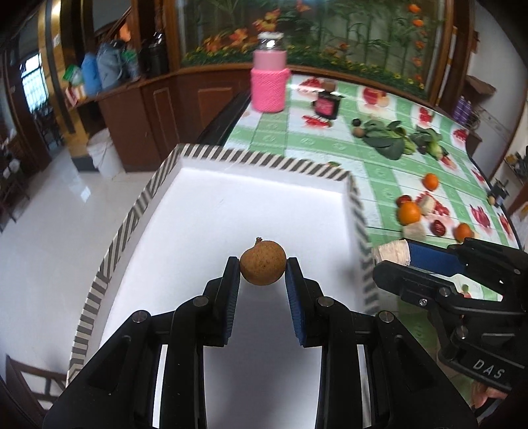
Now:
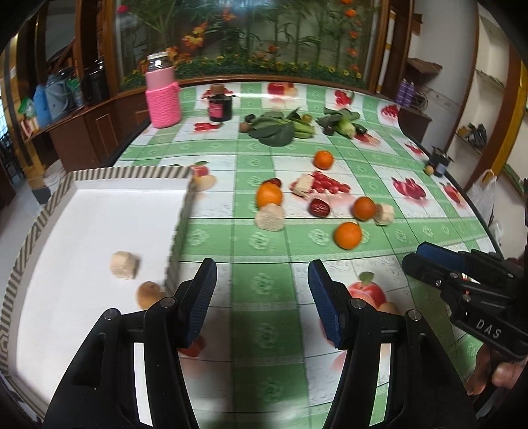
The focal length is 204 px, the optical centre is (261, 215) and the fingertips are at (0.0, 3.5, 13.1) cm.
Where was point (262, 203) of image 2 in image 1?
[412, 220]
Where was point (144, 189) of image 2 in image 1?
[286, 183]
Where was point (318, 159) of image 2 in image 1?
[428, 181]
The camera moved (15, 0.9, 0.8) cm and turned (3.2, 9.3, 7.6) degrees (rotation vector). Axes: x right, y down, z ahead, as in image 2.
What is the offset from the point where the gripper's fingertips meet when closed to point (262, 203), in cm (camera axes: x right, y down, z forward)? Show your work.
Same point in image 1: (412, 220)
Lens distortion: too large to triangulate
Depth by eye: about 23.1 cm
Right of the camera = (x - centre x) * depth / focal length = (262 - 261) * 23.1 / 204 = 0.1 cm
Down from the camera = (y - centre y) * depth / focal length = (203 - 215) * 23.1 / 204 = -1.4 cm
From the fingertips = (right, down, depth) - fingertips = (0.1, -1.4, 23.1) - (0.0, 3.5, 13.1) = (0.1, -4.9, 10.0) cm
Is that point where the fingertips would close? no
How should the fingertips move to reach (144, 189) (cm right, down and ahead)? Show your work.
Same point in image 1: (286, 183)
Lens distortion: too large to triangulate
Depth by eye: about 25.0 cm
Right of the camera: about -16.5 cm
Down from the camera: about -3.6 cm
From the fingertips = (right, down, depth) - fingertips = (-16.5, -3.6, 25.0) - (0.0, 3.5, 13.1) = (-16.5, -7.1, 11.9) cm
Is that point where the fingertips would close? no
